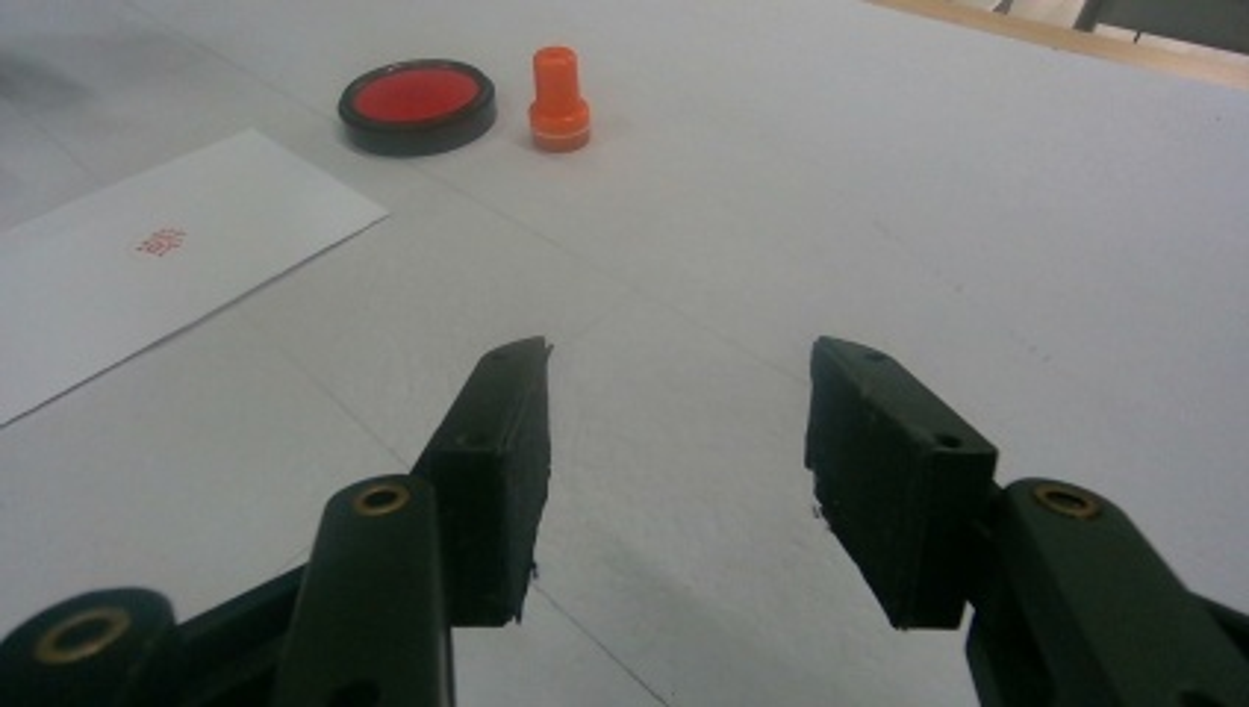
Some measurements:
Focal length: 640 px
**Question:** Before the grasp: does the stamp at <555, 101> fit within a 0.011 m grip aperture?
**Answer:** No.

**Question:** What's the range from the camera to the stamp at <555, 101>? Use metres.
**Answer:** The picture puts the stamp at <555, 101> at a depth of 0.265 m.

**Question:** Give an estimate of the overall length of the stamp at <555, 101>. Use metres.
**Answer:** Based on the photo, the length of the stamp at <555, 101> is estimated at 0.040 m.

